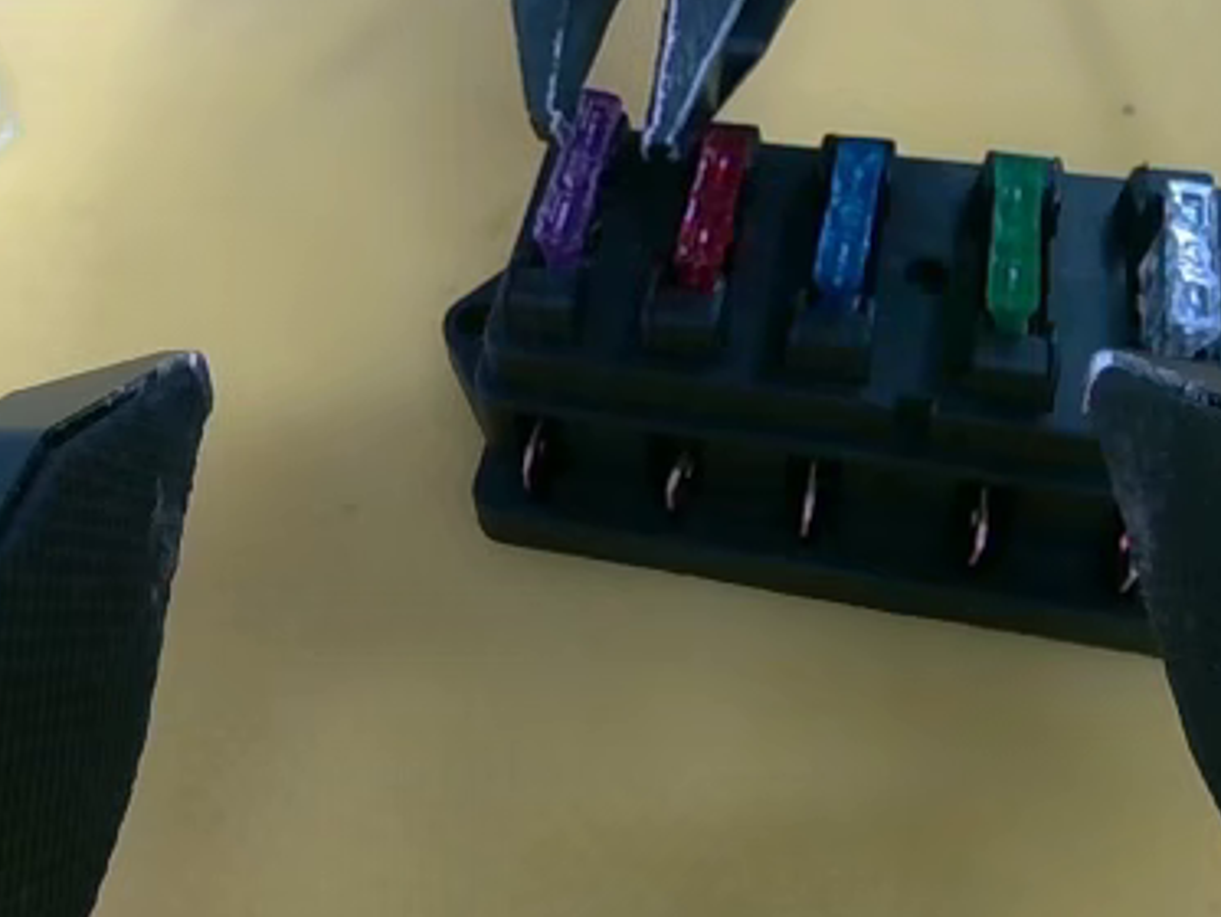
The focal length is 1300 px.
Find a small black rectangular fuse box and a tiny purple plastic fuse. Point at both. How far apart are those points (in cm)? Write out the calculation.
Small black rectangular fuse box: pixel (885, 450), depth ≈ 13.3 cm
Tiny purple plastic fuse: pixel (564, 214), depth ≈ 14.2 cm
Offset across the image ≈ 4.1 cm
Depth offset = 14.2 − 13.3 = 0.9 cm
Distance = √(offset across the image² + depth offset²) = √(4.1² + 0.9²) = 4.2 cm
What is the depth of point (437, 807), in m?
0.13
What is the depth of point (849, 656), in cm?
14.5
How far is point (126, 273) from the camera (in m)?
0.18
